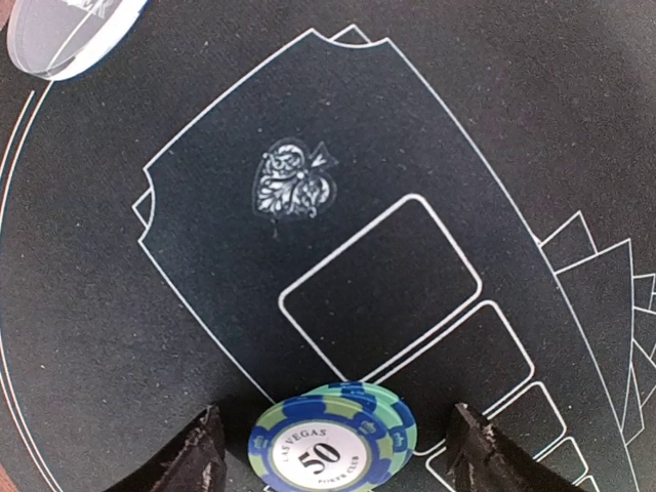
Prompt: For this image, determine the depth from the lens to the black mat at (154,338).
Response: It's roughly 3.5 in from the lens.

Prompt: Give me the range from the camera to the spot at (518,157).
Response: 3.3 in, roughly.

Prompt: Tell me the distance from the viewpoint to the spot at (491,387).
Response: 3.6 in.

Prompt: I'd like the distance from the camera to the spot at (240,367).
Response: Roughly 3.5 in.

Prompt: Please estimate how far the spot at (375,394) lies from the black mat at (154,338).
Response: Straight line: 2.5 in.

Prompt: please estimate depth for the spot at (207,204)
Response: Approximately 3.3 in.

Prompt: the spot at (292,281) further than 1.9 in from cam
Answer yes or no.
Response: yes

